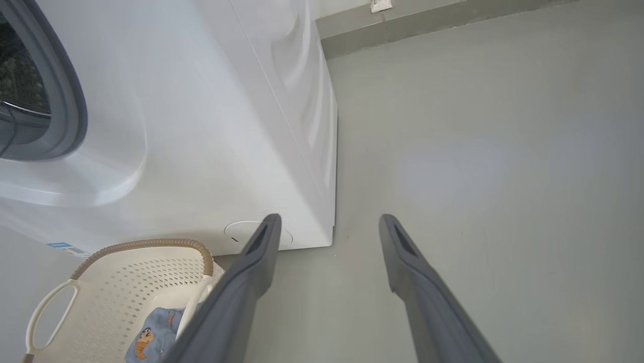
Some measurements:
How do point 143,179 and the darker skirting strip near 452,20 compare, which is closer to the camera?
point 143,179

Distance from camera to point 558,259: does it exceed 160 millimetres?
yes

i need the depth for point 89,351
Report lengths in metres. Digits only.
0.37

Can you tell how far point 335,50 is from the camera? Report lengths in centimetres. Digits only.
85

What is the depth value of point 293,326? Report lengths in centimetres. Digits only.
37

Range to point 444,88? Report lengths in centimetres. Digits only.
60

